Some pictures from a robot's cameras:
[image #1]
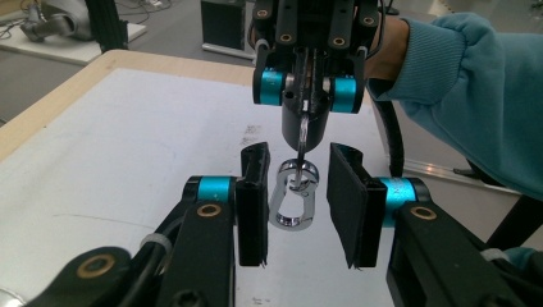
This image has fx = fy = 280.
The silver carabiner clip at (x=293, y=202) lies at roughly 34.5 cm from the camera.
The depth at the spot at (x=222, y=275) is 5.3 cm.
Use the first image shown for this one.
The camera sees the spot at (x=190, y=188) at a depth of 8.9 cm.
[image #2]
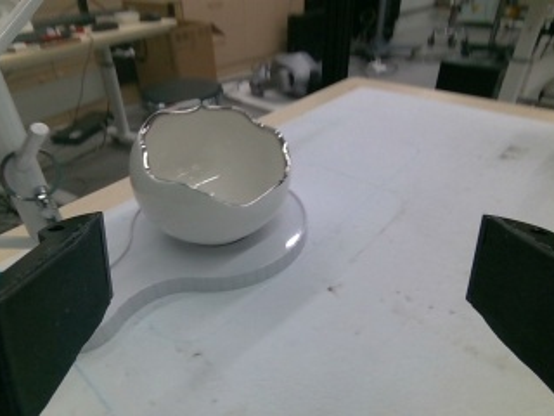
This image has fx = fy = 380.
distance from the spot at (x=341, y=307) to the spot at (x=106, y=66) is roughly 190.4 cm
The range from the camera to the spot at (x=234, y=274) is 29.9 cm.
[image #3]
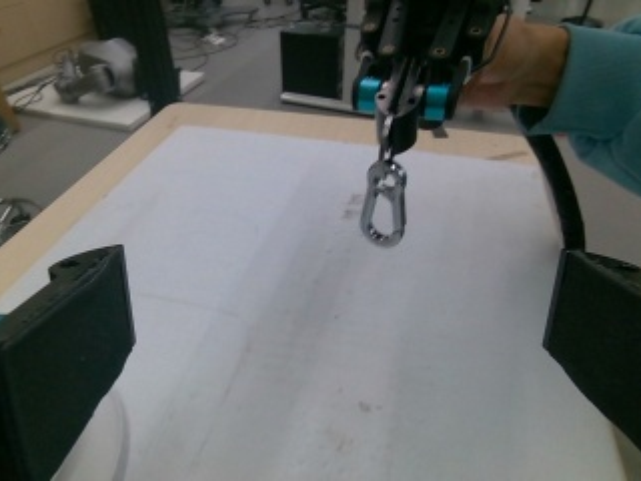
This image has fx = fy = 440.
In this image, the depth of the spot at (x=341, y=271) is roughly 41.6 cm.
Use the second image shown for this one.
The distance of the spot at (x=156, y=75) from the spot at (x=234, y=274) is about 229.2 cm.
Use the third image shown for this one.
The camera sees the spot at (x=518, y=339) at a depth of 36.3 cm.
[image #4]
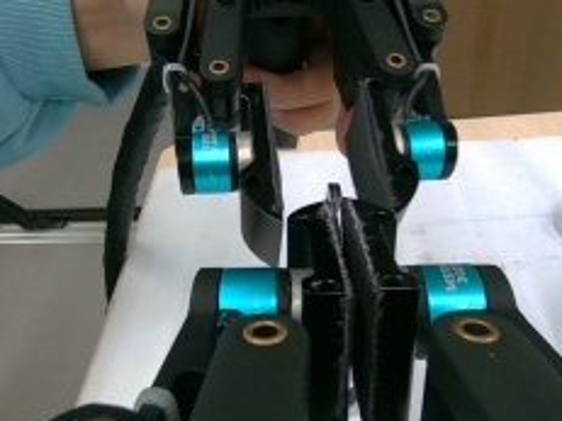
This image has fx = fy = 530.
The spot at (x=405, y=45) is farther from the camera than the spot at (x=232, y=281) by 7.1 cm.
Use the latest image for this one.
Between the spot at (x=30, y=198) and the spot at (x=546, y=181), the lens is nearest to the spot at (x=546, y=181).
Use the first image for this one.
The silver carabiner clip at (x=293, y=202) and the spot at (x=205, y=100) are 25.6 cm apart.
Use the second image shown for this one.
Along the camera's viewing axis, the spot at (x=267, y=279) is 31.3 cm out.
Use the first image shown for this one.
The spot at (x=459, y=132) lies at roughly 27.5 cm from the camera.
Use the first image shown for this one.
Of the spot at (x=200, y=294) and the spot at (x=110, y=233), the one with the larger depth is the spot at (x=110, y=233).
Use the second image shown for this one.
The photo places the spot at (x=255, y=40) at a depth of 305.5 cm.
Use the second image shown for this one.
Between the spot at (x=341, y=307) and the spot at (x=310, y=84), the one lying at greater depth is the spot at (x=310, y=84).
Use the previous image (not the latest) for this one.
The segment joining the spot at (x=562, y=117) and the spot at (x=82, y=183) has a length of 54.1 cm.
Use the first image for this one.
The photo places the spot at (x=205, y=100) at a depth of 48.9 cm.
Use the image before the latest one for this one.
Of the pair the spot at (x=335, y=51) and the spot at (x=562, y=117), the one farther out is the spot at (x=335, y=51).
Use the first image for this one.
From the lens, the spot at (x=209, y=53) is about 209.8 cm away.
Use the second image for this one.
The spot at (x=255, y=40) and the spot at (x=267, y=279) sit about 309.5 cm from each other.
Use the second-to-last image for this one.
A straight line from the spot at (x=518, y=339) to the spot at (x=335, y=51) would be 191.3 cm long.
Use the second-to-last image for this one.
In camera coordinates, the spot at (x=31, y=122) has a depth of 206.5 cm.
